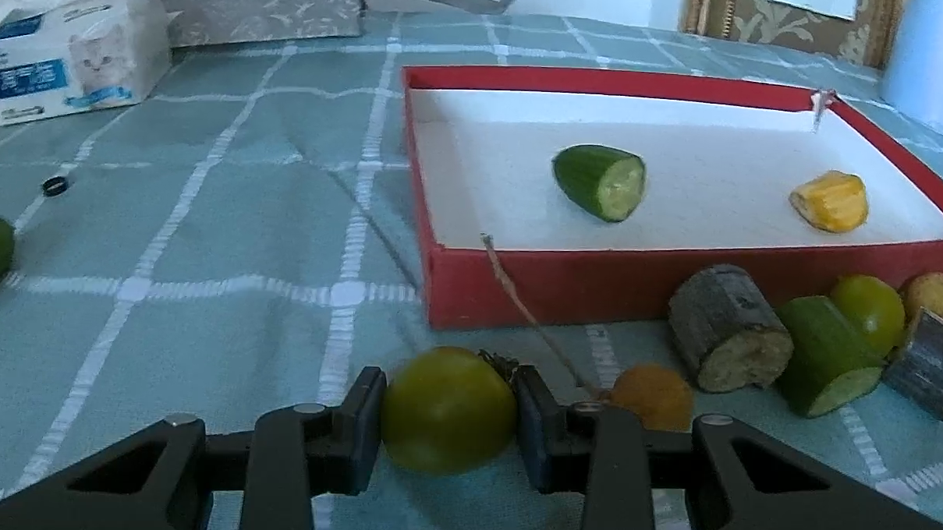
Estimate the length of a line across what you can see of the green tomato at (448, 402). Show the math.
True span: about 3.1 cm
Opposite edges: (448, 347), (448, 474)
Apparent span = 474 - 347 = 127 px
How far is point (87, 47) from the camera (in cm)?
32.7
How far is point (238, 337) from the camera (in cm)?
19.1
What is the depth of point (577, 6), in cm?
77.2
